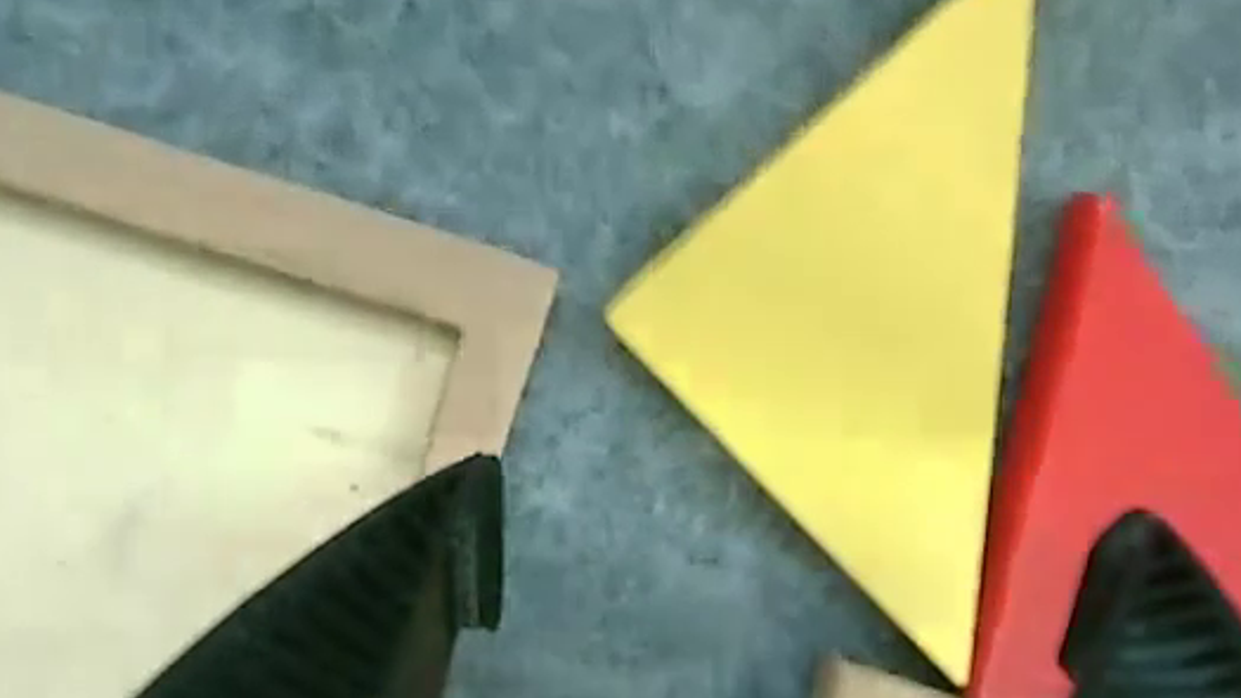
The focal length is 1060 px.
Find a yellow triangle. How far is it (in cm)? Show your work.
Location: (826, 320)
Edges: (641, 272), (1003, 308)
Span in the image = √((1003 - 641)² + (308 - 272)²) = 364 px
Real span ≈ 4.5 cm
Depth = focal length · real span / span in the image = 1060 · 4.5 / 364 = 13.1 cm
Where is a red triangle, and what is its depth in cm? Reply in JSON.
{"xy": [1131, 417], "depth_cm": 13.4}
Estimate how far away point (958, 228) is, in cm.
13.1
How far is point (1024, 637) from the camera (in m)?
0.139
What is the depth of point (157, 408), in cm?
14.3
